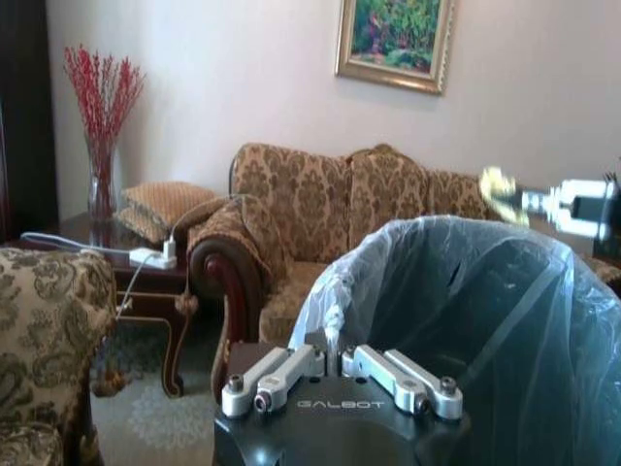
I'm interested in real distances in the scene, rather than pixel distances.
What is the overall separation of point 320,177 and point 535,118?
1.85 m

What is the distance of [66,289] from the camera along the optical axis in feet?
2.78

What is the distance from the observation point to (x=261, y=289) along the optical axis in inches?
58.28

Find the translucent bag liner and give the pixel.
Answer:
[456, 291]

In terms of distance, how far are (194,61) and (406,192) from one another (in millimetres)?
1563

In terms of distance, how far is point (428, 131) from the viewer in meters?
2.41

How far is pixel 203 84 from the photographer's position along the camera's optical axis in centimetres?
212.7

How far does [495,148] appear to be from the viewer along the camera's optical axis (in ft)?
8.20

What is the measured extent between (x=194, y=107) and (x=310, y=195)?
919 mm

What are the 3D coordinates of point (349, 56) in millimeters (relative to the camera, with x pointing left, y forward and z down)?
(-262, 2233, -939)

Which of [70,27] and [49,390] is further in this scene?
[70,27]

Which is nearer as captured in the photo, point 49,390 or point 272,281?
point 49,390

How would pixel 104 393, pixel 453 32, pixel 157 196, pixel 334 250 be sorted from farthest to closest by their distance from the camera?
pixel 453 32 → pixel 334 250 → pixel 157 196 → pixel 104 393

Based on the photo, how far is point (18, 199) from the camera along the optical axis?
175.7cm

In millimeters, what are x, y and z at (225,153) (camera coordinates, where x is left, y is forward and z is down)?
(614, 2210, -417)

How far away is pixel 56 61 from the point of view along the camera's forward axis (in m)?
1.98

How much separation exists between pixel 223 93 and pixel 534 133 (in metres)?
2.43

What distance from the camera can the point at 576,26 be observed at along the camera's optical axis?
243.0 centimetres
